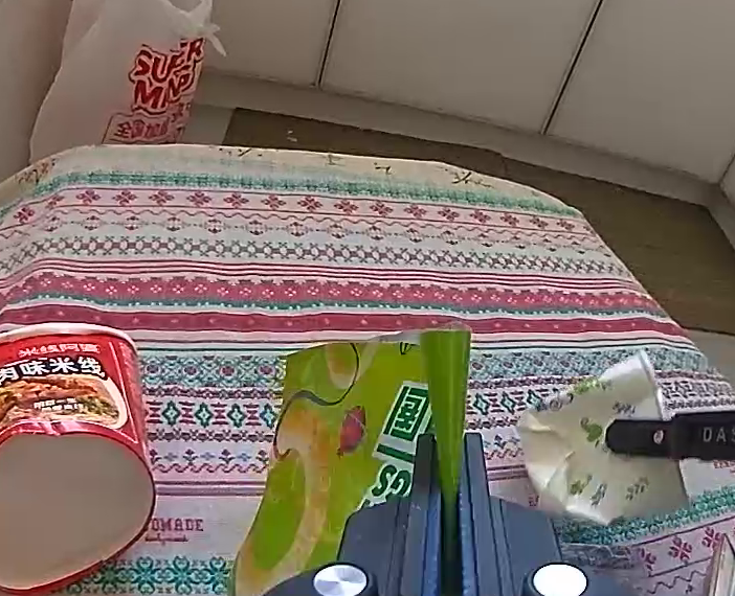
- distance from camera to the spot at pixel <1, 273>: 0.398 m.
- the spot at pixel <719, 311> / the spot at pixel <439, 274> distance: 0.747 m.
- camera distance difference the spot at pixel <439, 274> vs the spot at pixel <445, 467>: 0.359 m.
- dist the spot at pixel <445, 467> to the spot at pixel <1, 273>: 0.398 m.
- 3D dist the spot at pixel <691, 358> to the spot at pixel <286, 8>: 0.797 m.
- the spot at pixel <719, 311> depth from viewpoint: 0.979 m.
- nearest pick (the spot at pixel <58, 435>, the spot at pixel <286, 8>): The spot at pixel <58, 435>.
- the spot at pixel <691, 358> depth from viewpoint: 0.469 m.
